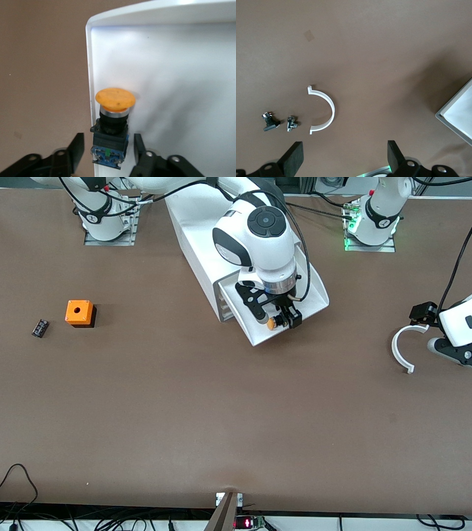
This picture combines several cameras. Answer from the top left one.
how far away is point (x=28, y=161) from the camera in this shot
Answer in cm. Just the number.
10.2
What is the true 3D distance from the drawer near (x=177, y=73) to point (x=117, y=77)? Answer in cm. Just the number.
5.8
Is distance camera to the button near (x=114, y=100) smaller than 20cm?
Yes
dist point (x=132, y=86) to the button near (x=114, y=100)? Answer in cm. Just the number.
2.7
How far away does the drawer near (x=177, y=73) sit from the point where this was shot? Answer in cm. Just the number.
13.5
